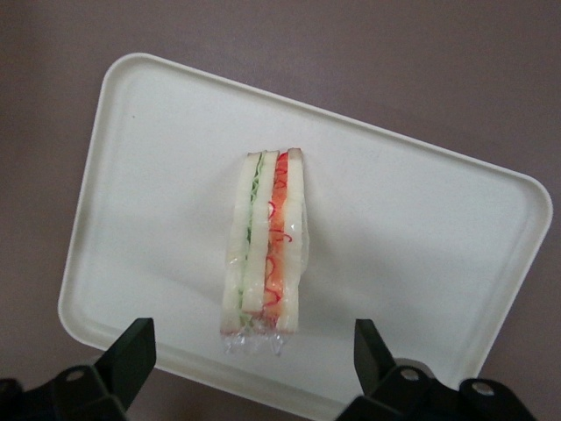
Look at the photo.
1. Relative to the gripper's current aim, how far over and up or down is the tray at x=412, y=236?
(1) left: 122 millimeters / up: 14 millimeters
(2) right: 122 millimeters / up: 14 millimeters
(2) right: 122 millimeters / up: 14 millimeters
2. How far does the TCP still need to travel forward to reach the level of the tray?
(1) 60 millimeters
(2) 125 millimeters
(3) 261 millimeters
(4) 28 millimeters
(2) 125 millimeters
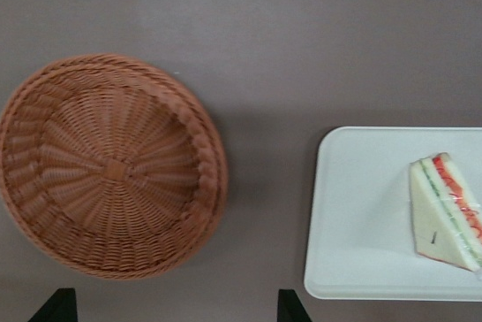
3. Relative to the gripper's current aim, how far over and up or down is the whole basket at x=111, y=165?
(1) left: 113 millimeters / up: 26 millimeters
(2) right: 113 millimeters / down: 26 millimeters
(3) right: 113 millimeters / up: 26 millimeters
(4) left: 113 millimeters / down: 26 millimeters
(1) left: 113 millimeters / up: 26 millimeters
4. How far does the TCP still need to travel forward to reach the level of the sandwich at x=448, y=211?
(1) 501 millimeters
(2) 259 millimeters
(2) 259 millimeters
